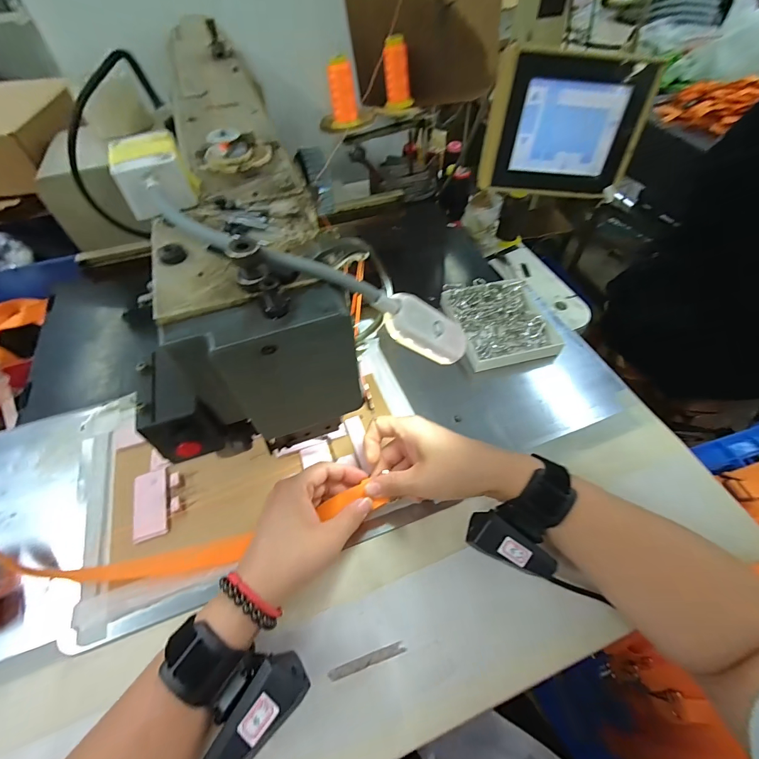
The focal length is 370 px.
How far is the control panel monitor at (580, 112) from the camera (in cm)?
43.4
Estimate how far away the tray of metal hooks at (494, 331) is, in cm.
50.8
